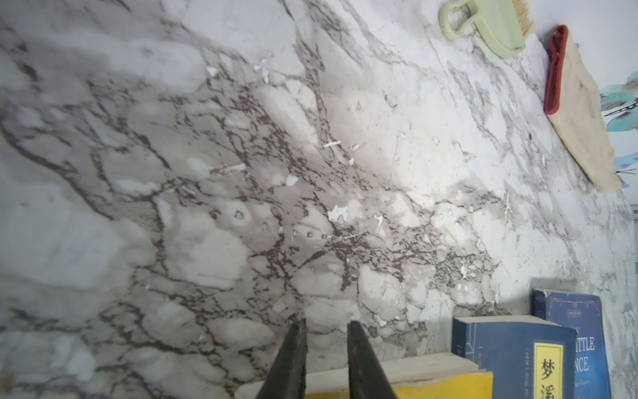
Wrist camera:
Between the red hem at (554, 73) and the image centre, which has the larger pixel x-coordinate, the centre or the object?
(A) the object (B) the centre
A
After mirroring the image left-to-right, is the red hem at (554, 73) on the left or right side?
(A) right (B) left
B
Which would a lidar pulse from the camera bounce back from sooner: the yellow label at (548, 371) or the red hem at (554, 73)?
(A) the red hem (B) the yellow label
B
